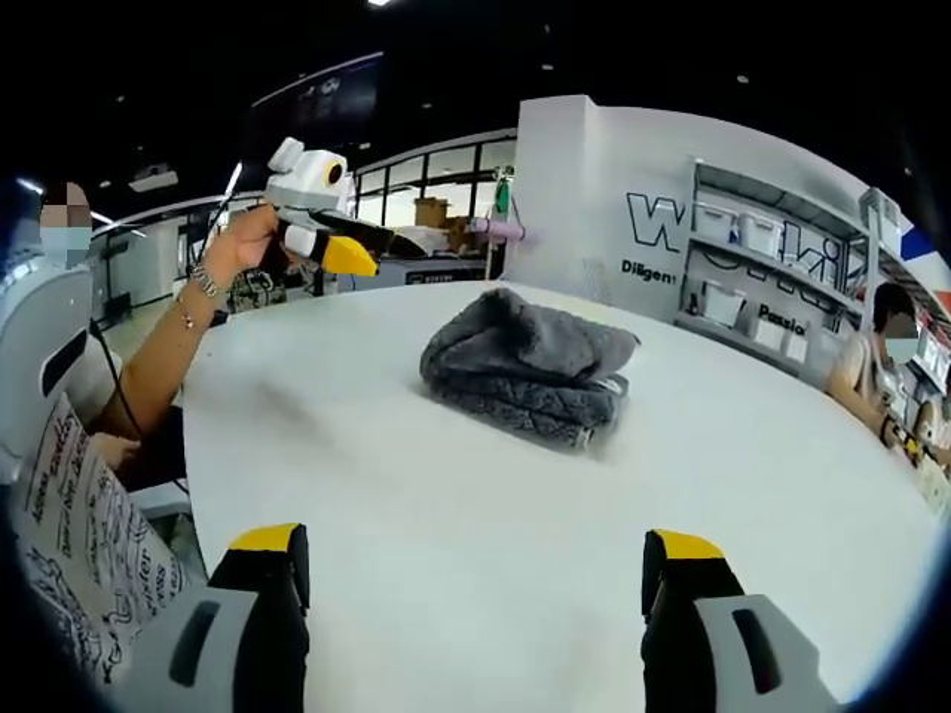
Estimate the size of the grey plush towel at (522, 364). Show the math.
Actual size ≈ 18.4 cm
Edges: (437, 334), (623, 400)
Apparent size = sqrt((623 - 437)^2 + (400 - 334)^2) = 197 px
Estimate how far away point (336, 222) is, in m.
0.270
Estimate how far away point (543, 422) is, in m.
0.257
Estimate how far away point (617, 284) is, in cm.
251.2
